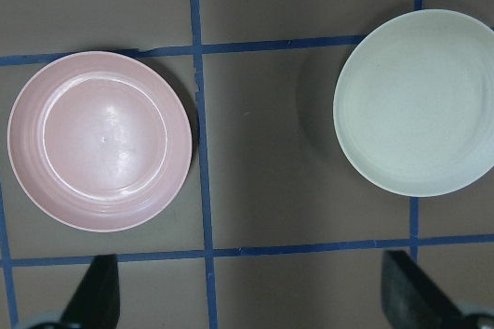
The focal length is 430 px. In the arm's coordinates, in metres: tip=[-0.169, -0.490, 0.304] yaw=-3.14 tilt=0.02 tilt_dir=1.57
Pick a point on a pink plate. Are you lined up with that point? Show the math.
Pink plate: pixel (100, 145)
Where the gripper would land: (226, 120)
Gap right in the picture ≈ -0.144 m
Gap up in the picture ≈ -0.026 m
Picture right, in the arm's axes = (cos(yaw), sin(yaw)) = (cos(-3.14), sin(-3.14)) = (-1.000, -0.002)
Picture up, in the arm's axes = (-sin(yaw), cos(yaw)) = (0.002, -1.000)
Move = gap right × picture right + gap up × picture up = -0.144 × (-1.000, -0.002) + (-0.026) × (0.002, -1.000) = (0.144, 0.026) m
Goal = tip + move = (-0.169, -0.490) + (0.144, 0.026) = (-0.025, -0.464) m
Distance to move = √(0.144² + 0.026²) = 0.146 m
Lined up (within 0.02 m)? 0.146 ≥ 0.02, so no
